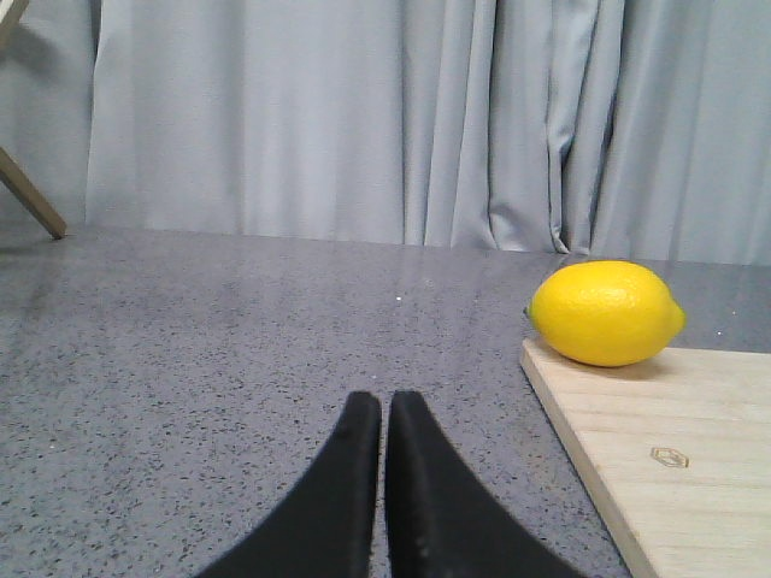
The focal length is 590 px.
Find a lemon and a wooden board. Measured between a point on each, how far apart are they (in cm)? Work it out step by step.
Lemon: at (608, 313), depth ~ 34.4 cm
Wooden board: at (665, 434), depth ~ 30.5 cm
Difference in the image plane ~ 6.0 cm
Depth difference = 34.4 - 30.5 = 3.9 cm
Total distance = sqrt(difference in the image plane**2 + depth difference**2) = sqrt(6.0**2 + 3.9**2) = 7.2 cm
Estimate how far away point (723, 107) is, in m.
0.723
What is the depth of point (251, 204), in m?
0.710
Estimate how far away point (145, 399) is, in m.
0.336
